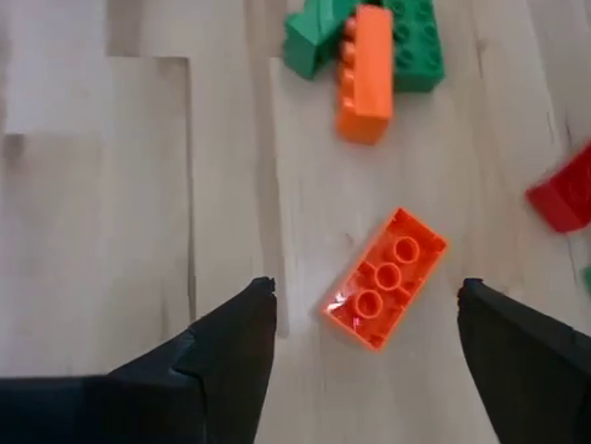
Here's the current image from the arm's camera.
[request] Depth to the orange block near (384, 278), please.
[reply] 7.5 inches
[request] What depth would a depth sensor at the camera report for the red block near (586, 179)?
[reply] 8.0 inches
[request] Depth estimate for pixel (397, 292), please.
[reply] 7.3 inches
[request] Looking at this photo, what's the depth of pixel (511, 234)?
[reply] 8.6 inches
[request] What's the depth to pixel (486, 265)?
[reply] 8.4 inches
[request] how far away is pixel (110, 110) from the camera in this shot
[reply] 8.5 inches
